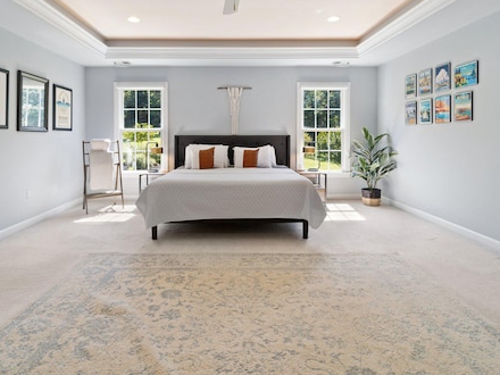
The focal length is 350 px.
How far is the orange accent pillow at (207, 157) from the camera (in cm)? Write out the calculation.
Edge pixels: (206, 148), (206, 169)
Actual size ~ 33.0 cm
Size in the image = 169 - 148 = 21 px
Distance from the camera = focal length * actual size / size in the image = 350 * 33.0 / 21 = 550.0 cm
